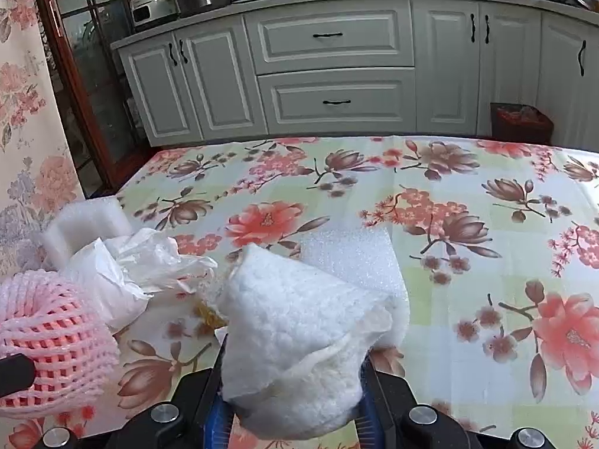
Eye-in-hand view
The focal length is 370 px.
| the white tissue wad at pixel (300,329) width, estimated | 3.7 centimeters |
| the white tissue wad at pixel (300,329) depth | 8.7 centimeters |
